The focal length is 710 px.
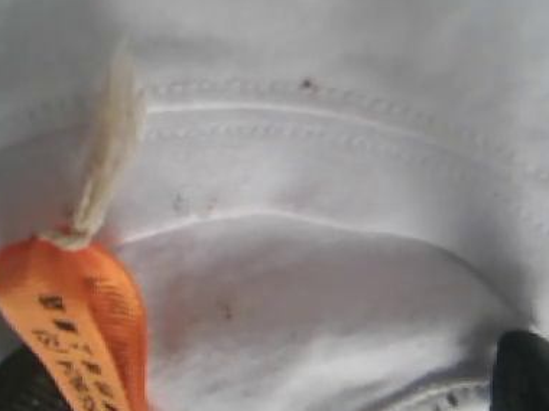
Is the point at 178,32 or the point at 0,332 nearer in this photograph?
the point at 178,32

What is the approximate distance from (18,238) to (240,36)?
1.54 inches

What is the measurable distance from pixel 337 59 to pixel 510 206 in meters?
0.034

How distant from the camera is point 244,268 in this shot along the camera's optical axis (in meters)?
0.104

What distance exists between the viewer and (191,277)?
10.5 cm

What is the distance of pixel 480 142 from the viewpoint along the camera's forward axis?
94mm

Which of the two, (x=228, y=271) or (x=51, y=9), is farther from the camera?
(x=228, y=271)

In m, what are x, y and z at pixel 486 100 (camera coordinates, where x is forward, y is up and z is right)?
(0.091, 0.014, 0.027)

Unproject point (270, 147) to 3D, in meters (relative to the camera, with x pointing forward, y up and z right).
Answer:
(0.091, 0.007, 0.000)

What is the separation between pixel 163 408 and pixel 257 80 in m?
0.055

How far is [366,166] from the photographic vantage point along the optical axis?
9.4 centimetres

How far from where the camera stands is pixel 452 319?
0.109 m

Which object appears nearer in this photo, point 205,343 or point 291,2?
point 291,2

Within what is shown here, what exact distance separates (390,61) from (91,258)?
4.6cm

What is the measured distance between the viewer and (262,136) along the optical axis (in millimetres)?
89

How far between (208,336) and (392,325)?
28 millimetres

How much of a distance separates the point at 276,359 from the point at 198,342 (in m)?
0.012

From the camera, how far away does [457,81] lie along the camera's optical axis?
8.9 centimetres

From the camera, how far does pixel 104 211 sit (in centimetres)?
9.2

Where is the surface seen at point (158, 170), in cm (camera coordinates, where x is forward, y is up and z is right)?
(9.1, 0.4, -1.5)

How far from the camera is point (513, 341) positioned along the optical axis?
11.2 cm
